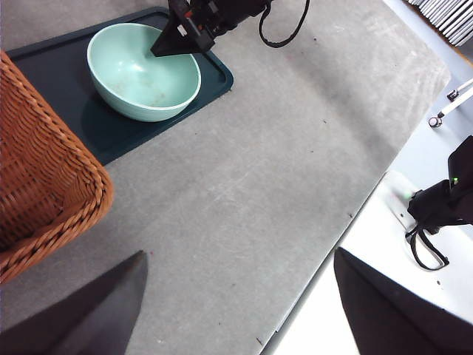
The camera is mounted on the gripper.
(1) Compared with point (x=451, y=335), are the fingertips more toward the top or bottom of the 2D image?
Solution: top
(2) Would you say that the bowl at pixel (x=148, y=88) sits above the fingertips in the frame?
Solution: yes
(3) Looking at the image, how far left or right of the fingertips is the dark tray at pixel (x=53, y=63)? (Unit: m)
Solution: left: 0.217
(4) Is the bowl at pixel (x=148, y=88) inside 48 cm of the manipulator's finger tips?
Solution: yes
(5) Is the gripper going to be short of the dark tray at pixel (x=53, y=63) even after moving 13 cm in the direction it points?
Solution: yes
